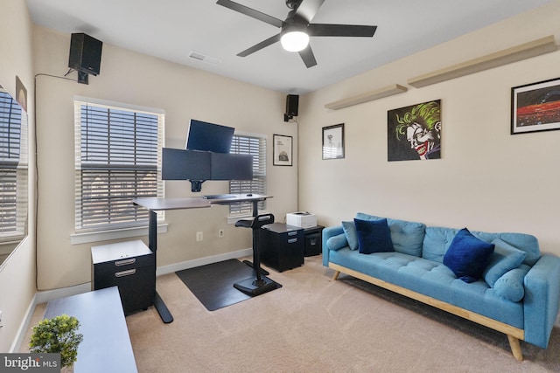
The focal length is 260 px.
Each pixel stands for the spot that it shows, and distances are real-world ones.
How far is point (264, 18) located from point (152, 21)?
4.07 ft

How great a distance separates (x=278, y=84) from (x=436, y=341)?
375cm

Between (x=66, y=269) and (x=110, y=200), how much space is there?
815mm

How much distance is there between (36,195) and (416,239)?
13.1 feet

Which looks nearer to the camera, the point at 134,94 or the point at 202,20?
the point at 202,20

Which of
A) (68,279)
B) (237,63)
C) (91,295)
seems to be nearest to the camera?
(91,295)

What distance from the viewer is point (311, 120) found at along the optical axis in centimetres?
450

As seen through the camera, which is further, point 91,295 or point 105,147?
point 105,147

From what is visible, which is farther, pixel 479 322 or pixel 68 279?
pixel 68 279

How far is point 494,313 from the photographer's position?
1.95m

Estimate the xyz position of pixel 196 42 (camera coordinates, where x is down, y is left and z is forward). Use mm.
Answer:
(-1600, 926, 2885)

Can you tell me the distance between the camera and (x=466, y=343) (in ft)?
6.63

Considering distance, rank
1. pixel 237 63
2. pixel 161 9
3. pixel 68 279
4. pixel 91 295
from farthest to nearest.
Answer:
pixel 237 63 > pixel 68 279 > pixel 161 9 > pixel 91 295

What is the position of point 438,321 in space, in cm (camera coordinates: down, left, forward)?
(121, -142, 233)

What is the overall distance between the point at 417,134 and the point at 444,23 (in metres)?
1.14

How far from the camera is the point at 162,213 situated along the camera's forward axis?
3373 millimetres

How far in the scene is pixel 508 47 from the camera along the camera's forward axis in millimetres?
2467

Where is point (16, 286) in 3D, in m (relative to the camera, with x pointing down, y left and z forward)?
(0.73, 1.92, 1.89)

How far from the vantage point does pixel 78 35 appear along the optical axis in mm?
2590

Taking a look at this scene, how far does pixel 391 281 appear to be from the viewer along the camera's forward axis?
8.53 feet

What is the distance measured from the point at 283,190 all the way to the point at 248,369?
3.04 metres

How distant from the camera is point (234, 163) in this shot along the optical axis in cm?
349

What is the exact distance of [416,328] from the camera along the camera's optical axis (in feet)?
7.32
